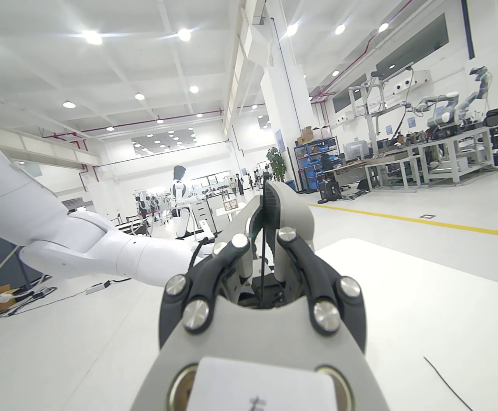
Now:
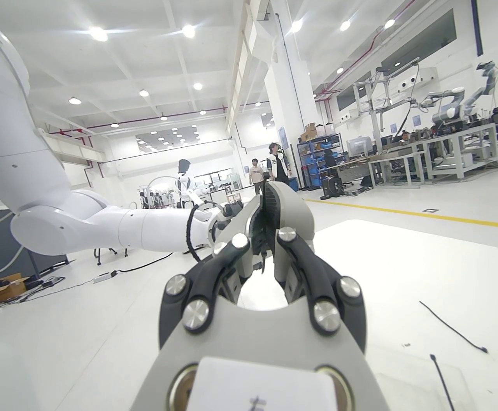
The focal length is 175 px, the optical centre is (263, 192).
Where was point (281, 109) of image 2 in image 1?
[277, 112]
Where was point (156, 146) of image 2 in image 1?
[152, 149]
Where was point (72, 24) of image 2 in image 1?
[66, 28]
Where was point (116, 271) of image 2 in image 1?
[110, 281]
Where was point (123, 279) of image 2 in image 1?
[117, 290]
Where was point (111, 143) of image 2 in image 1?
[106, 147]
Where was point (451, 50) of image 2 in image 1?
[444, 53]
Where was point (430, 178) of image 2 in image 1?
[426, 182]
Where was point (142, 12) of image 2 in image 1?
[136, 16]
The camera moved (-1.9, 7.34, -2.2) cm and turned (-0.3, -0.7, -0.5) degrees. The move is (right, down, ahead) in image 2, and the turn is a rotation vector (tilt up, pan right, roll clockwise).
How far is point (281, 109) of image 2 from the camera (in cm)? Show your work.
Match in image 1: (277, 112)
Lens distortion: small
Without the rotation = (277, 112) rotated by (0.3, 0.7, 0.5) degrees = (280, 111)
Shift in y = 111 - 109 = 2 px, too small to triangulate
Estimated depth: about 453.2 cm
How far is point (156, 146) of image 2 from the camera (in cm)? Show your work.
Match in image 1: (152, 149)
Lens distortion: small
Without the rotation = (152, 149) rotated by (0.3, 0.7, 0.5) degrees = (155, 147)
Shift in x = 155 - 156 = -1 px, too small to triangulate
Estimated depth: about 681.5 cm
